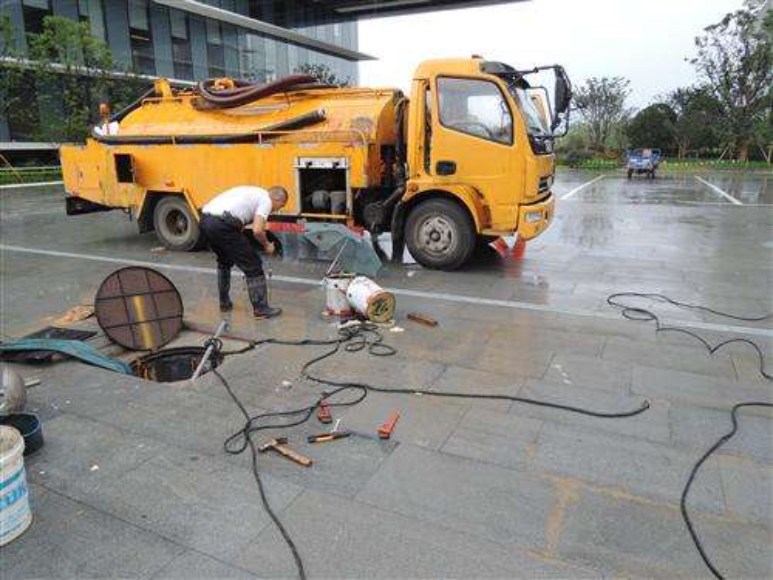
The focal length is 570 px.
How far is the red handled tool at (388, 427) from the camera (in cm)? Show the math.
Opposite edges: (397, 411), (381, 439)
Actual size across the view ~ 19.9 cm
Size in pixels = sqrt((397 - 381)**2 + (439 - 411)**2) = 32 px
Distance = focal length * actual size / size in pixels = 570 * 19.9 / 32 = 354.5 cm
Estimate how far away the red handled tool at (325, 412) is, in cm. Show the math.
Opposite edges: (321, 401), (326, 424)
Actual size across the view ~ 15.6 cm
Size in pixels = sqrt((326 - 321)**2 + (424 - 401)**2) = 24 px
Distance = focal length * actual size / size in pixels = 570 * 15.6 / 24 = 370.5 cm
